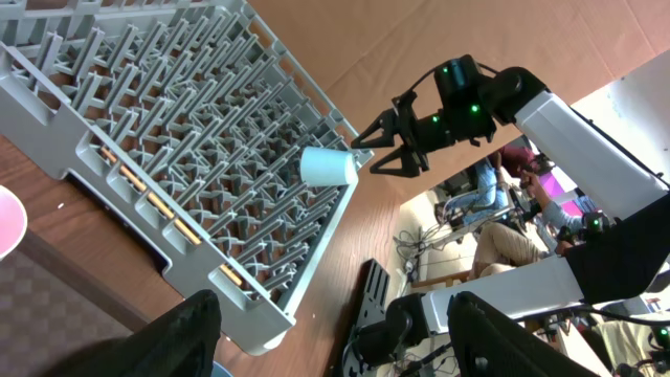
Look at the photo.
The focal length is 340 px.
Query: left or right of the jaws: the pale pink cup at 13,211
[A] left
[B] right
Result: A
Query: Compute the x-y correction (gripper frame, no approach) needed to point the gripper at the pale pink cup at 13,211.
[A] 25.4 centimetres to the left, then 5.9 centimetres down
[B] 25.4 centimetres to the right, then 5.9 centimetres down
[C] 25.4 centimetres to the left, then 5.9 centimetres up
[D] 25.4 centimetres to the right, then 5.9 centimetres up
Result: A
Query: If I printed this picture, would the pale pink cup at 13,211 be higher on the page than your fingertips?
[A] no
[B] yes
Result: B
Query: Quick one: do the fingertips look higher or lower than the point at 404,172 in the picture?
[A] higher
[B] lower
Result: B
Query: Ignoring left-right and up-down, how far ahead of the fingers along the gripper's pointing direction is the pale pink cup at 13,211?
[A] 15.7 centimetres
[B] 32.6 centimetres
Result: A
